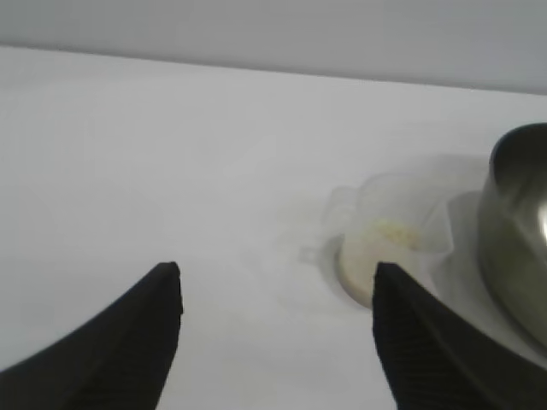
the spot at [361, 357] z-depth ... 29 centimeters
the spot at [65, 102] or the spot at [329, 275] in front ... the spot at [329, 275]
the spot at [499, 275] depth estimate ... 31 centimeters
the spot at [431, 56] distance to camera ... 57 centimeters
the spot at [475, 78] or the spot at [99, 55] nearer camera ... the spot at [99, 55]
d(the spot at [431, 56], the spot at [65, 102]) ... 43 centimeters
